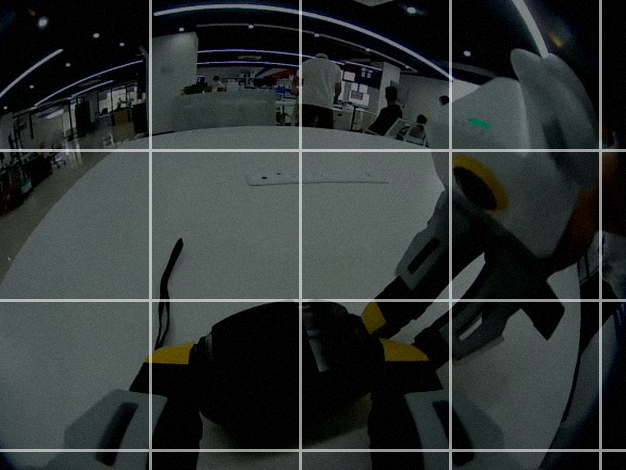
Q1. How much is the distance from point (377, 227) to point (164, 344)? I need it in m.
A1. 0.285m

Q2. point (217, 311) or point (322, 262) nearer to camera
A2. Point (217, 311)

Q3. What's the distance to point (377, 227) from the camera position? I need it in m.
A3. 0.307m

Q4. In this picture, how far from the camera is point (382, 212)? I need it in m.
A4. 0.348m

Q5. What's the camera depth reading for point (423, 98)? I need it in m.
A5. 5.095m

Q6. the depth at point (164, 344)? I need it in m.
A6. 0.124m

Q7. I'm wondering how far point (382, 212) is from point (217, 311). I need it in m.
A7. 0.282m

